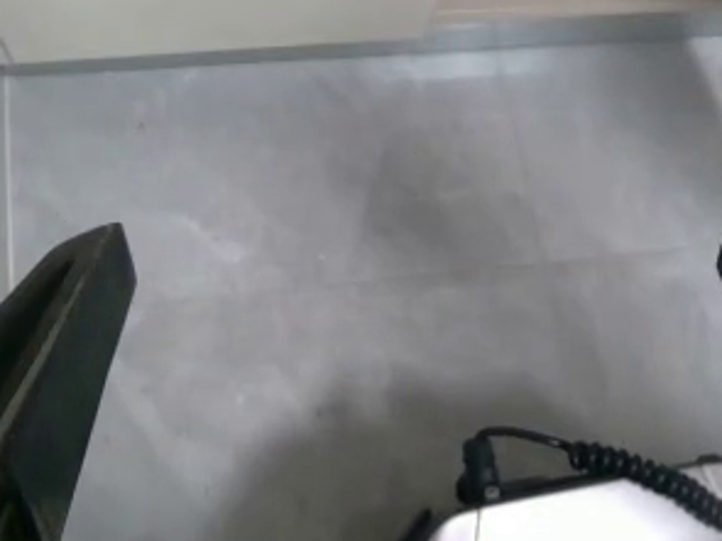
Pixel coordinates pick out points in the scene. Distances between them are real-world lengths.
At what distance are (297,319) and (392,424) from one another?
0.483 ft

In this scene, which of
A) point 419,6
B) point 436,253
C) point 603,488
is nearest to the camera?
point 603,488

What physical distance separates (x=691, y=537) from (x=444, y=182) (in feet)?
1.546

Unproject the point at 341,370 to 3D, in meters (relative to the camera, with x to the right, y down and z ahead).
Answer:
(-0.020, 0.104, 0.823)

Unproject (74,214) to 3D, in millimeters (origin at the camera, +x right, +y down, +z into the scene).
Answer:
(-297, -58, 831)

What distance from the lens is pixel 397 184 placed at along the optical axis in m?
0.895

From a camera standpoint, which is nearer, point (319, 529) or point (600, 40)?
point (319, 529)

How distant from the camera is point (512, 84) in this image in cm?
95.3

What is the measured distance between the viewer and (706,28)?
3.138 feet

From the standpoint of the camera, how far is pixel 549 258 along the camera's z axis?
0.892m

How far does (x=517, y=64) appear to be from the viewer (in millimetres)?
962

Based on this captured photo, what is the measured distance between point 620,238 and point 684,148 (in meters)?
0.154

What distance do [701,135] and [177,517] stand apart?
74.7cm

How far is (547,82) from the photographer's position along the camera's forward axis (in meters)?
0.960

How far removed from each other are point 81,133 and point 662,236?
662 mm

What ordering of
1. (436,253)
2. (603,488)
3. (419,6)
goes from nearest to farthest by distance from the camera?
(603,488) < (419,6) < (436,253)

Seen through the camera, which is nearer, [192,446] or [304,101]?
[192,446]

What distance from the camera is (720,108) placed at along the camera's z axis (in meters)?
0.984

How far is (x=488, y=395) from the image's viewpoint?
32.84 inches

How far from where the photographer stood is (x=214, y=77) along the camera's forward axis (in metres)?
0.900

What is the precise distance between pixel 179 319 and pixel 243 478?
17.4 cm

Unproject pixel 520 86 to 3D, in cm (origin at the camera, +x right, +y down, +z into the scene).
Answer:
(19.1, -22.0, 95.3)

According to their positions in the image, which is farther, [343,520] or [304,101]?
[304,101]
